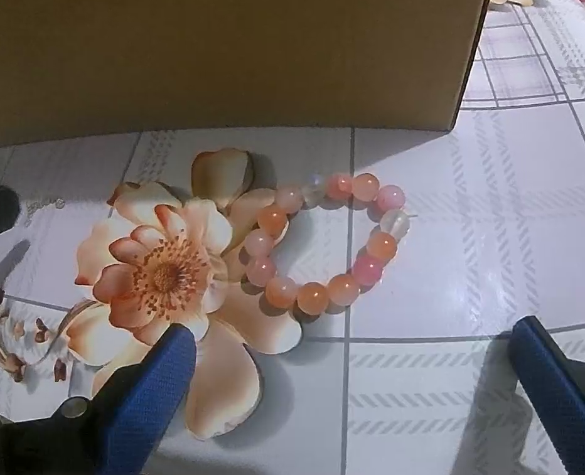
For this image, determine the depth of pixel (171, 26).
That's 0.113 metres.
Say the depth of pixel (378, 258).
Estimated at 0.123 metres.
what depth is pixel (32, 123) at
Estimated at 0.170 metres.
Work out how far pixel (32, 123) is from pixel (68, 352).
0.124 metres or so.
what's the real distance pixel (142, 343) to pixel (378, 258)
Estimated: 0.087 metres.
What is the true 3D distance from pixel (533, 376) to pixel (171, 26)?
Estimated: 0.156 metres.
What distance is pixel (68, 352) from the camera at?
I'd say 0.129 metres.
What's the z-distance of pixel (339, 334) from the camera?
Pixel (339, 334) sits about 0.118 metres away.
